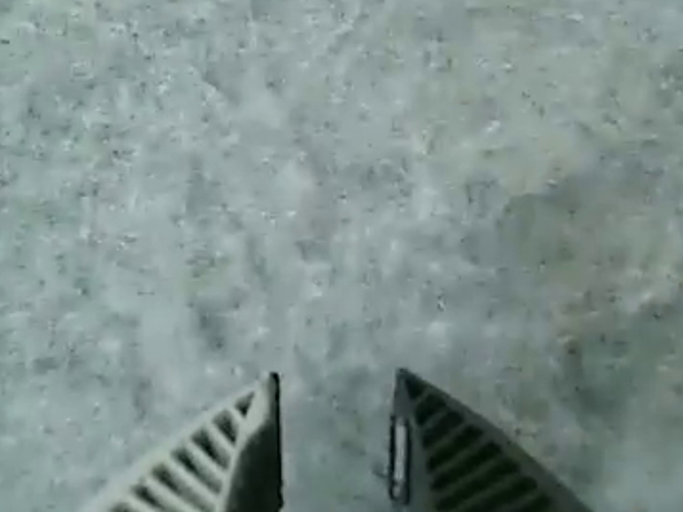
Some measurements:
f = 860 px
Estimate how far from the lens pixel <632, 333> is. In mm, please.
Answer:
159 mm.
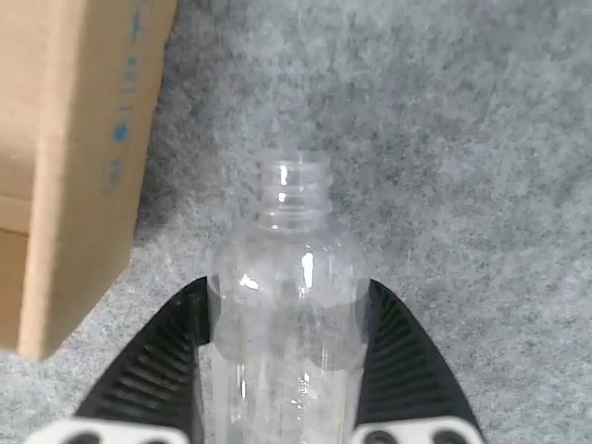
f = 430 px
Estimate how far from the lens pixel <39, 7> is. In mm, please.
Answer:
119 mm.
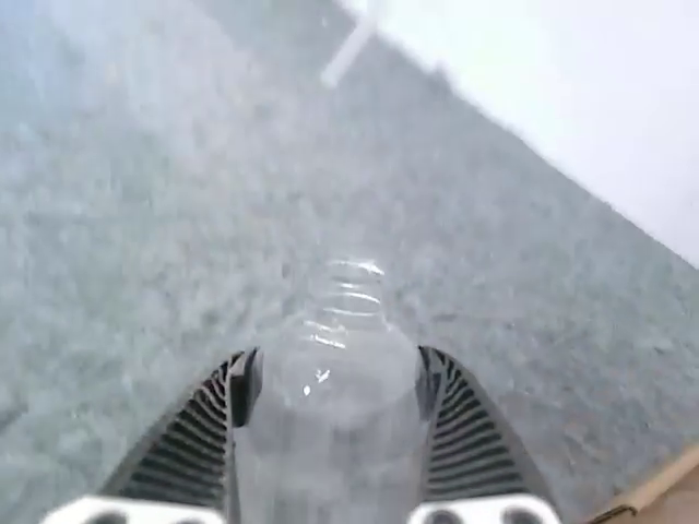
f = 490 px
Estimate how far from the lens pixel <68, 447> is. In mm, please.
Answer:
201 mm.
